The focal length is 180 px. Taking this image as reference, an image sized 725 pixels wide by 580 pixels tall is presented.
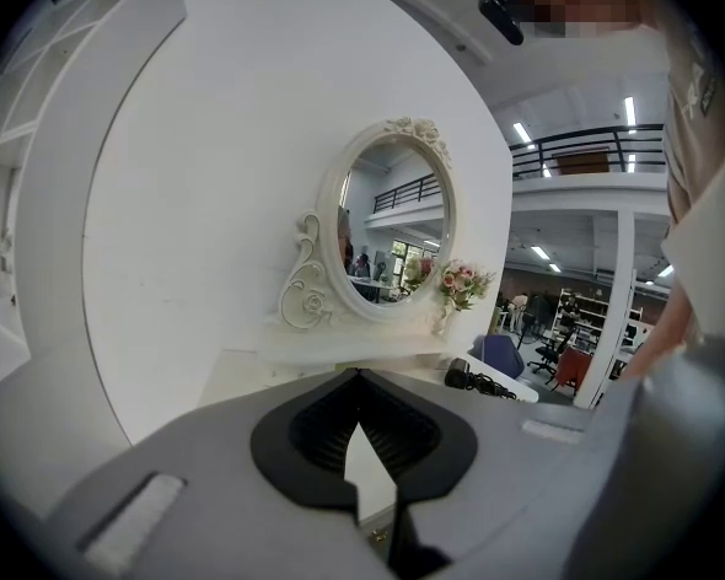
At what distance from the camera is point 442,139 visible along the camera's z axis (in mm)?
556

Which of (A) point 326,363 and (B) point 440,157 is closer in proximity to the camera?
(A) point 326,363

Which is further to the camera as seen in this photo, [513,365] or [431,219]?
[513,365]

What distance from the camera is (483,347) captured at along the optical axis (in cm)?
92.9

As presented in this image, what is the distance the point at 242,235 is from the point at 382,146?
48.1 centimetres

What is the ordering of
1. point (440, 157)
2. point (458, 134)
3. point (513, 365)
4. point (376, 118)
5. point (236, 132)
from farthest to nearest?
point (513, 365), point (458, 134), point (440, 157), point (376, 118), point (236, 132)

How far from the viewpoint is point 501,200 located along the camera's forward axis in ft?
2.846

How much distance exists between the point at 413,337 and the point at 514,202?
3127mm

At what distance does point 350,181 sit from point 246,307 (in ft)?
1.472

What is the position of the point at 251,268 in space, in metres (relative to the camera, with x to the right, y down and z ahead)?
(-0.283, -0.054, 0.426)

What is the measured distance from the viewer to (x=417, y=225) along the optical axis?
0.633 metres

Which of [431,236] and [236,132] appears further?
[431,236]

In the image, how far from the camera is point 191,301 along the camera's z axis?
1.222 feet

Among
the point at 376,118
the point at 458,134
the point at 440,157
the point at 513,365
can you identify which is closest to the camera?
the point at 376,118

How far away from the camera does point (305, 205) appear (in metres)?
0.445

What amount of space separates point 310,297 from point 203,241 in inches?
12.20

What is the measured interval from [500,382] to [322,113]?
1048 mm

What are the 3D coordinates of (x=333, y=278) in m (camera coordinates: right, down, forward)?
(-0.077, -0.031, 0.486)

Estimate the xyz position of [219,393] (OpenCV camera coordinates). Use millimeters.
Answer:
(-298, 223, 301)

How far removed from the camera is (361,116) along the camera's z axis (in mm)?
433

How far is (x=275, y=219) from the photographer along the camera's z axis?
0.424 m

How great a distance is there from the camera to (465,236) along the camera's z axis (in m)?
0.691

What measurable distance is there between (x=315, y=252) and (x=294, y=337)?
0.227m
